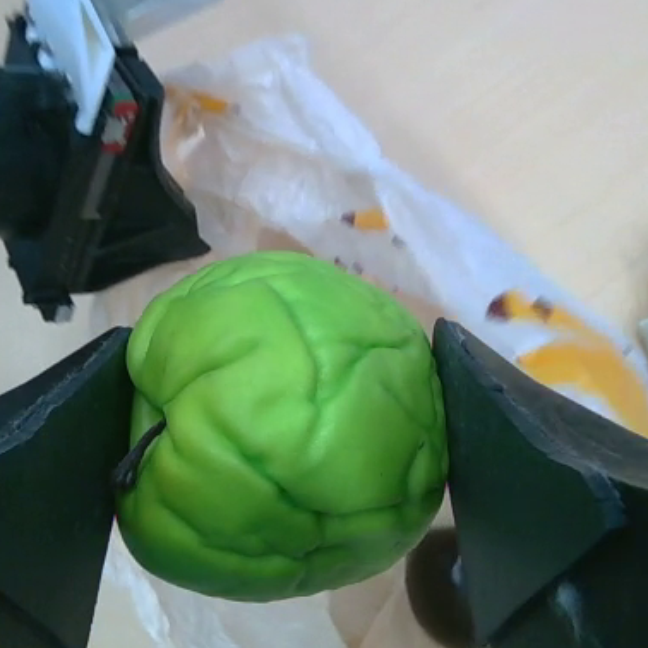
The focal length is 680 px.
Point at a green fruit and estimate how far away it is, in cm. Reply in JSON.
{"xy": [294, 474], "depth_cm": 10.5}
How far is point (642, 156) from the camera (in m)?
0.471
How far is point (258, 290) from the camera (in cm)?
12.3
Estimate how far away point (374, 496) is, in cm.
11.0
